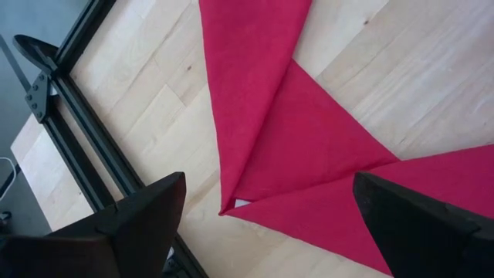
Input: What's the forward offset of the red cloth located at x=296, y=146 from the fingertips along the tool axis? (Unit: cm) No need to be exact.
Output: 13
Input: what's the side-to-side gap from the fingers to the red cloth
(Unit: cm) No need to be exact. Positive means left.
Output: -4
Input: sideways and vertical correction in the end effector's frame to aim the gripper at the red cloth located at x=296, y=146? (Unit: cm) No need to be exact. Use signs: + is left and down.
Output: -4, 3
